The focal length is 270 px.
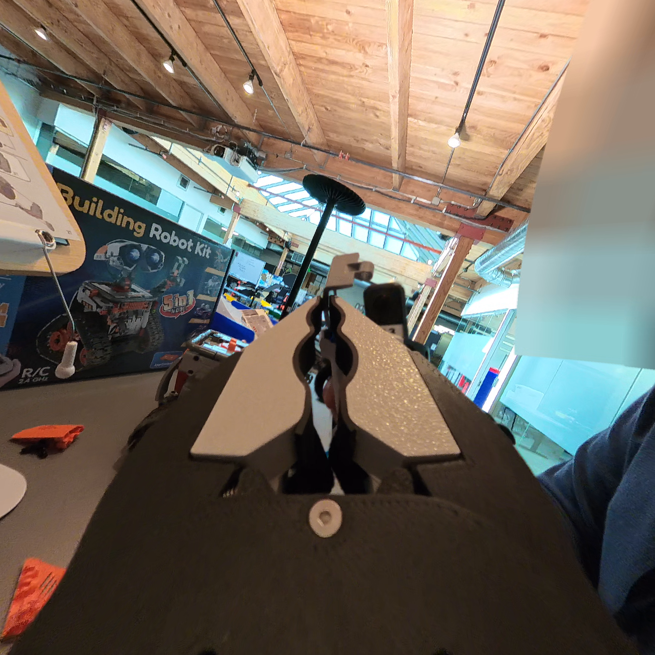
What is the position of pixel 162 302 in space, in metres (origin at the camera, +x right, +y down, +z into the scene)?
(-0.237, -0.036, 0.394)

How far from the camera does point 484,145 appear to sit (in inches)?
114.78

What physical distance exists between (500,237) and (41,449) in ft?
15.12

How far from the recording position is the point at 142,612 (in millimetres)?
39

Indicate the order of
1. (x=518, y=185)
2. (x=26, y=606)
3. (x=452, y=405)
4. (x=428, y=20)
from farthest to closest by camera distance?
1. (x=518, y=185)
2. (x=428, y=20)
3. (x=26, y=606)
4. (x=452, y=405)

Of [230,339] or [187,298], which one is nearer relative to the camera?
[230,339]

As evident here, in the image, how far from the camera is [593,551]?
290 millimetres

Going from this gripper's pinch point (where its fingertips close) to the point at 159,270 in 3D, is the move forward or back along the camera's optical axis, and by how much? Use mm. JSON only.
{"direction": "forward", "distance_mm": 223}

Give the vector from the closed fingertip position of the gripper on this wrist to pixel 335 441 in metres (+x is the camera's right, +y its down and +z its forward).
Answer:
(0.005, 0.093, 0.034)

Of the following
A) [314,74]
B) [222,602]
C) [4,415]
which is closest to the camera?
[222,602]

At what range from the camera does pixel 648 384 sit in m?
2.27

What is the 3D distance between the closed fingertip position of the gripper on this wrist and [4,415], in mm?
323

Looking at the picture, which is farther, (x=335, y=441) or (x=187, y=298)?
(x=187, y=298)

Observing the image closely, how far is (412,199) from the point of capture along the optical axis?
4042 mm

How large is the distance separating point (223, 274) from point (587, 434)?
11.572ft

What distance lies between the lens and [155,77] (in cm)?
374.5

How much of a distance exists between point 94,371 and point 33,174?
0.757ft

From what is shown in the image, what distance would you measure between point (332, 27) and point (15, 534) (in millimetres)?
3489

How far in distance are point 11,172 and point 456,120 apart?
3601 millimetres

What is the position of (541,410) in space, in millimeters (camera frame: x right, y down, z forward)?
(2459, 956, 3151)

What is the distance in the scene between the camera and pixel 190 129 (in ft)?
14.71

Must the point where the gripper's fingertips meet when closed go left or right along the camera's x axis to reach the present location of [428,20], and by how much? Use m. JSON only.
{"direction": "right", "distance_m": 0.741}

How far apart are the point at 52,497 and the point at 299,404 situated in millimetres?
253

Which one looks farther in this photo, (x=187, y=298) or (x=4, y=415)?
(x=187, y=298)

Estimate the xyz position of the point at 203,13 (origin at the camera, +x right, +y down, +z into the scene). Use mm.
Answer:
(-1242, -3145, 2752)

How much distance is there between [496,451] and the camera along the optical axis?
2.51 inches

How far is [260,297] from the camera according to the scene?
3.47 m
